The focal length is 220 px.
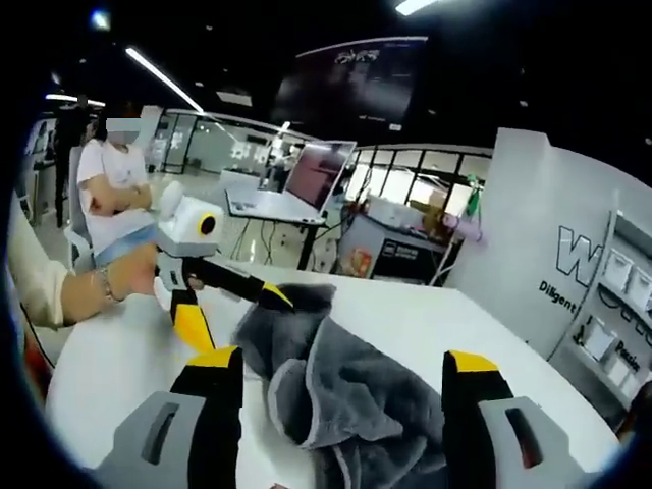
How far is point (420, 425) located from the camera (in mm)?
169

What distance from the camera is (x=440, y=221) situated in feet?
8.034

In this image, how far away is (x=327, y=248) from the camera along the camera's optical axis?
275.5 centimetres

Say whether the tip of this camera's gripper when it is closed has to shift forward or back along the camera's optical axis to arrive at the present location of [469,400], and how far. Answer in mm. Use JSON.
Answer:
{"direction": "back", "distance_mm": 67}

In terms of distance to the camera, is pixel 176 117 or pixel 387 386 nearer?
pixel 387 386

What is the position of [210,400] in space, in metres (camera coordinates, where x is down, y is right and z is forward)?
(0.058, -0.051, 0.060)

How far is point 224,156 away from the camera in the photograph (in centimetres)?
516.3

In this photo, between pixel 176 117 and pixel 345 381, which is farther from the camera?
pixel 176 117

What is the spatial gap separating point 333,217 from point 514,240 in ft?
7.484

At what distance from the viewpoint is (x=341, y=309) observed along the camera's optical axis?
46.1 cm

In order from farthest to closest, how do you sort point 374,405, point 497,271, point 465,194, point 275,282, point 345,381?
point 465,194
point 497,271
point 275,282
point 345,381
point 374,405

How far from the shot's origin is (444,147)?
3454 mm

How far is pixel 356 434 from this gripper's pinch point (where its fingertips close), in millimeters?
101

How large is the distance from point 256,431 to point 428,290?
0.733 meters

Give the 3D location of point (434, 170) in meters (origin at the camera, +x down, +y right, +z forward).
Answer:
(-1.676, 1.905, 3.746)

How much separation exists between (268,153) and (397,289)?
6.320 m

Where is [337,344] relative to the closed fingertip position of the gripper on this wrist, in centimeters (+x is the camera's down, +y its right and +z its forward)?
(4.9, -1.2, 10.9)

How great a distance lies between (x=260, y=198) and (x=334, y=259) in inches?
79.14

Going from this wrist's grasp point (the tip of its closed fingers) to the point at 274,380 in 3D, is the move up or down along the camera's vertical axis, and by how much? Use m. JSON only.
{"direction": "down", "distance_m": 0.056}

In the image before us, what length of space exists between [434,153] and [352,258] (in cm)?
307.1

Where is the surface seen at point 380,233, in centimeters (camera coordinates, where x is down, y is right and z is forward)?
(-21.6, 42.8, 215.6)

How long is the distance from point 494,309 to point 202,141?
7.464 metres

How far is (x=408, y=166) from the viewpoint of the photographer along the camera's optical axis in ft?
14.594

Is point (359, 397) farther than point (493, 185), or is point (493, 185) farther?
point (493, 185)

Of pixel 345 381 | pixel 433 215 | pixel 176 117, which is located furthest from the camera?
pixel 176 117

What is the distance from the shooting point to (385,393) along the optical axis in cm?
20.6

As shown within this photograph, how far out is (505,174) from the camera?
1.859m
